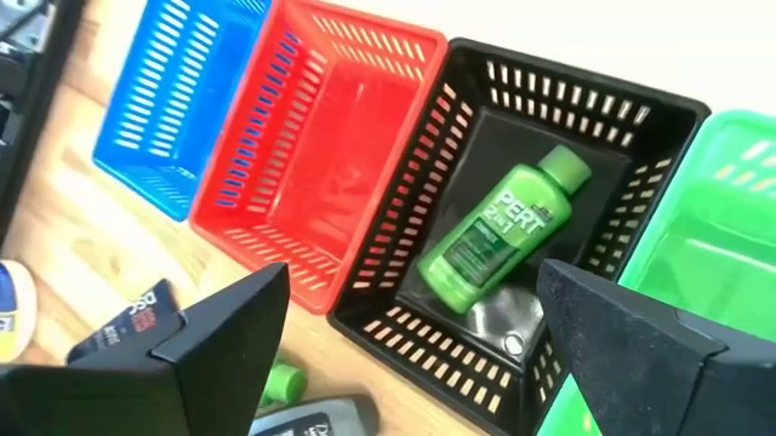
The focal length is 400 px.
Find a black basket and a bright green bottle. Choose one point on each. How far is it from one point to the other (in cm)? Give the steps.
Black basket: pixel (661, 126), depth ≈ 16.2 cm
Bright green bottle: pixel (508, 228), depth ≈ 19.4 cm
Gap in the image plane ≈ 6.9 cm
Depth gap = 19.4 − 16.2 = 3.2 cm
Total distance = √(gap in the image plane² + depth gap²) = √(6.9² + 3.2²) = 7.6 cm
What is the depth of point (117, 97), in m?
0.281
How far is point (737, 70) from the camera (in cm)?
18.5
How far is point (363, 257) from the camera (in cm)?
20.0
